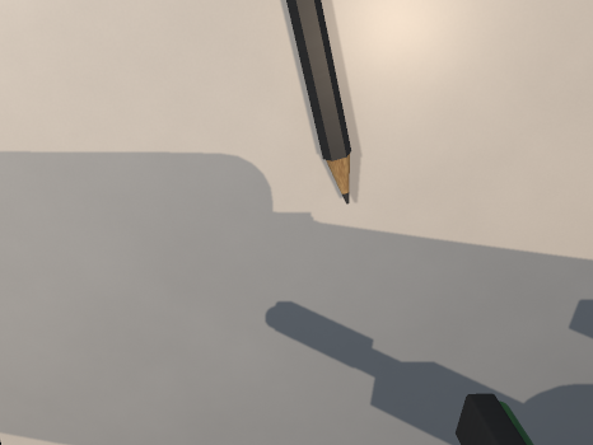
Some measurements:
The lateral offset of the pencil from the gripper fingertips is 30 mm to the right.
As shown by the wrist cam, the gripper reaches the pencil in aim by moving up.
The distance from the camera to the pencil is 164 mm.
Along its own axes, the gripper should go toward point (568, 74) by 122 mm to the right and 61 mm up.
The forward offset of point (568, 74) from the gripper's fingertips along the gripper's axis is 97 mm.
